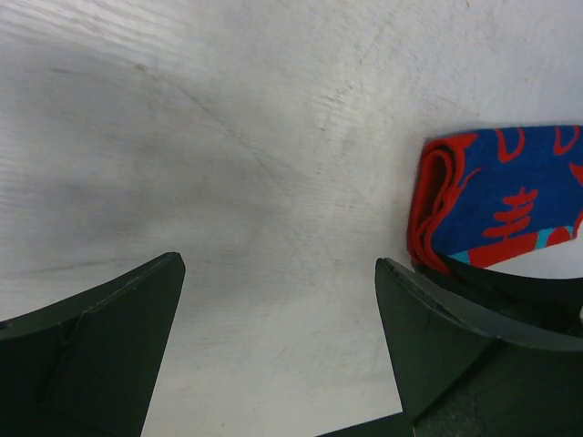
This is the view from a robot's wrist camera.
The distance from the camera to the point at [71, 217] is 163 millimeters.
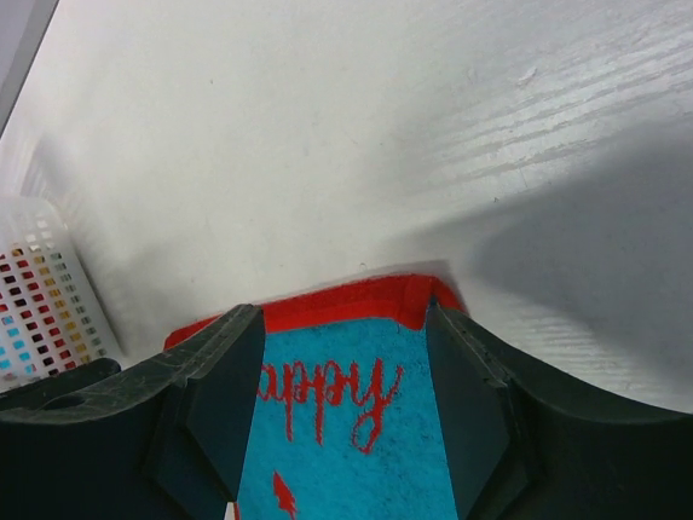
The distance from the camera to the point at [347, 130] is 175 millimeters.
